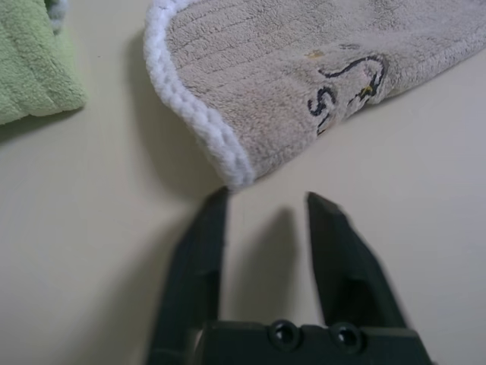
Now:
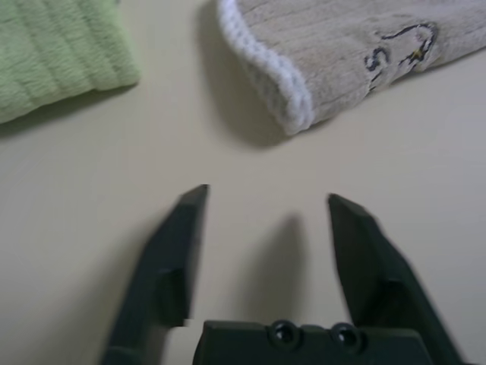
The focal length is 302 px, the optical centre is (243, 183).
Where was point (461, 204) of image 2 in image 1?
[426, 259]
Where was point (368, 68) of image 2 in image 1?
[313, 112]
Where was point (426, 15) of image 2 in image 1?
[374, 45]
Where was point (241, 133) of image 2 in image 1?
[178, 192]
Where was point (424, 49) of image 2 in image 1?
[375, 83]
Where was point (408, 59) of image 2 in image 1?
[358, 97]
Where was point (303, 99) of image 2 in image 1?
[238, 158]
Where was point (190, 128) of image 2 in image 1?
[120, 189]
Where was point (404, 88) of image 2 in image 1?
[358, 125]
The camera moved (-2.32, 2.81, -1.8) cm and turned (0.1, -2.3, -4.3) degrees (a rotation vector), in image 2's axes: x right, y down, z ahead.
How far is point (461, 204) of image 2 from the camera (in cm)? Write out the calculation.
Same point in image 1: (426, 259)
Lens distortion: small
Corrected for the turn = (426, 259) rotated by (-0.1, 2.3, 4.3) degrees = (437, 276)
Disparity in y = 276 − 204 = 72 px
Pixels from centre = 276 − 183 = 93 px
Depth = (focal length × move down − pixels from centre × move ahead) / disparity = (302 × 2.81 − 93 × (-1.8)) / 72 = (848.62 − (-167.4)) / 72 = 1016.02 / 72 = 14.1 cm
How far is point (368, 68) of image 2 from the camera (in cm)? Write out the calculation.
Same point in image 1: (313, 112)
Lens distortion: small
Corrected for the turn = (313, 112) rotated by (-0.1, 2.3, 4.3) degrees = (331, 118)
Disparity in y = 118 − 68 = 50 px
Pixels from centre = 118 − 183 = -65 px
Depth = (focal length × move down − pixels from centre × move ahead) / disparity = (302 × 2.81 − (-65) × (-1.8)) / 50 = (848.62 − 117) / 50 = 731.62 / 50 = 14.6 cm
